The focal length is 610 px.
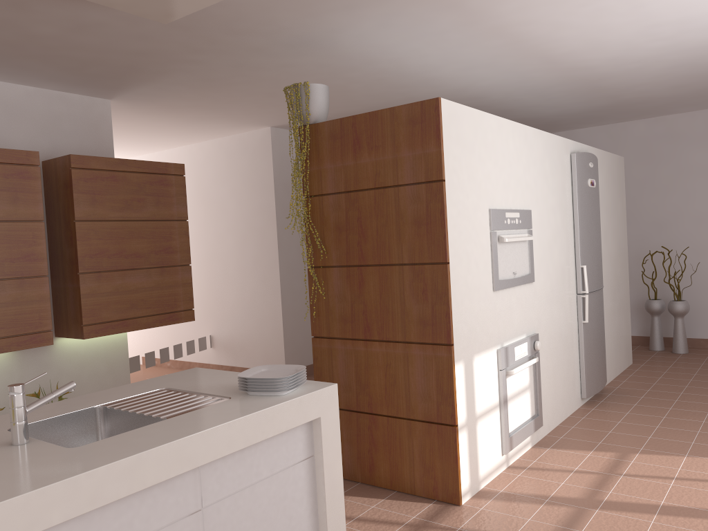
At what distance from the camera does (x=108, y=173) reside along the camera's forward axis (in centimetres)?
416

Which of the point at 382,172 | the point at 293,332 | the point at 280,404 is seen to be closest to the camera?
the point at 280,404

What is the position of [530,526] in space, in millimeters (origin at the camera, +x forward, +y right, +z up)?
(2769, 798, -1179)

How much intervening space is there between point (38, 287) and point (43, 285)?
1.4 inches

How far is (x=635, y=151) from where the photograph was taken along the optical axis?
267 inches

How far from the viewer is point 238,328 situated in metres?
6.40

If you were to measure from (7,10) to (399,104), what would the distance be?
10.4 feet

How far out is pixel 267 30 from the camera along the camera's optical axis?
3.32 meters

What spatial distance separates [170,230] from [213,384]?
238 centimetres

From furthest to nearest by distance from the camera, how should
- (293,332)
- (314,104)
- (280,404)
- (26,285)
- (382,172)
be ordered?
(293,332) > (26,285) > (314,104) > (382,172) > (280,404)

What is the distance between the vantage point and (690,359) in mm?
5973

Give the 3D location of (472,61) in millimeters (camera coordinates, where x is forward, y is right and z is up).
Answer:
(4139, 800, 1374)

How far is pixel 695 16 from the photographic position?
11.5ft

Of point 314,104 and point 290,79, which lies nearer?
point 314,104

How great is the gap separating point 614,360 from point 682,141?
2.69m

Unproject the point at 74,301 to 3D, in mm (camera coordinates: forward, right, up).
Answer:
(4025, -1836, -234)

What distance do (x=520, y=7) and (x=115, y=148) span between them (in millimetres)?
4915

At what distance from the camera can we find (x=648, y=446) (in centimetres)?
368

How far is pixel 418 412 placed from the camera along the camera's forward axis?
3124 millimetres

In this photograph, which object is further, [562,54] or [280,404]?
[562,54]

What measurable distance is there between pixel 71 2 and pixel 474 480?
3.02 m

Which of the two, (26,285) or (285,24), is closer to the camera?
(285,24)

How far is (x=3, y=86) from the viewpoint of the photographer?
3.98 metres
